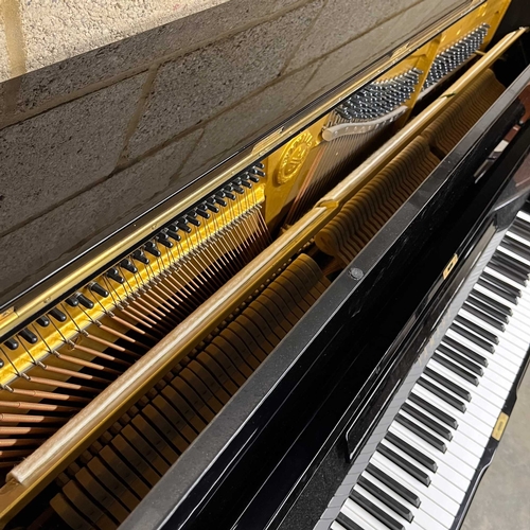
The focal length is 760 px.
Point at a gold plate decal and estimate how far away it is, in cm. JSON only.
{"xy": [294, 157], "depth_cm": 103.7}
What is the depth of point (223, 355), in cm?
86.8
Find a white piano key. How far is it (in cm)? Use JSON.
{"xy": [441, 460], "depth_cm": 106.2}
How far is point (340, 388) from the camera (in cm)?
85.8
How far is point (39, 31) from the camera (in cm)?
70.6
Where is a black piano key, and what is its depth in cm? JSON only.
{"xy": [386, 498], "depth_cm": 99.5}
